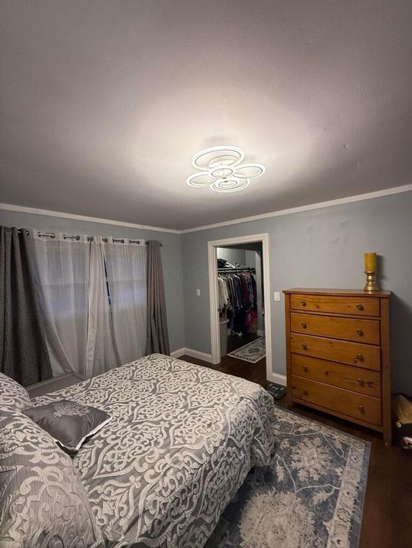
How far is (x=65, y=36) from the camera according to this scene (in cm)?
66

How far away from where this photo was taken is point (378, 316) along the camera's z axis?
6.16ft

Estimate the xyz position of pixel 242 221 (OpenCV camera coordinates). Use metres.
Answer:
(0.54, -0.78, 3.19)

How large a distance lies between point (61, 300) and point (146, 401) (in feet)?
5.55

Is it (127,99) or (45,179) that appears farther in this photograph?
(45,179)

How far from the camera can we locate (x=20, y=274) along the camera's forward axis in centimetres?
216

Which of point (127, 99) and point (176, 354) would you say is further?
point (176, 354)

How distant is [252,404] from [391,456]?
1.33 m

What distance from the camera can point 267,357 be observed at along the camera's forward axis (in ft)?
10.1

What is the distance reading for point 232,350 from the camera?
13.9 ft

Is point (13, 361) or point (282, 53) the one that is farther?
point (13, 361)

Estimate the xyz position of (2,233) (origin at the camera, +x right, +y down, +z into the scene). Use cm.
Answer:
(-199, -40, 211)

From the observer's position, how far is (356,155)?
144 cm

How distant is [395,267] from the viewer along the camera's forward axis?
2.15 meters

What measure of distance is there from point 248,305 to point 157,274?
2383 millimetres

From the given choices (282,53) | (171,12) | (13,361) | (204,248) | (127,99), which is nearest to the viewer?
(171,12)

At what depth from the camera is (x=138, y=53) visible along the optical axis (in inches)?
28.4

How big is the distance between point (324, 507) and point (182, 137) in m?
2.44

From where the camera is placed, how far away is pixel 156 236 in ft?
11.8

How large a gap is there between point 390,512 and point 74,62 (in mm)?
2824

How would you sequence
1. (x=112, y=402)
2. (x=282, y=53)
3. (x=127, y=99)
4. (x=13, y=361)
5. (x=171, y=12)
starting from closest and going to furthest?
(x=171, y=12) < (x=282, y=53) < (x=127, y=99) < (x=112, y=402) < (x=13, y=361)

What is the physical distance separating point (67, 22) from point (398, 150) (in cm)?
183

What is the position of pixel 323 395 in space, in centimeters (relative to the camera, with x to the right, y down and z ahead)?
(119, 123, 218)
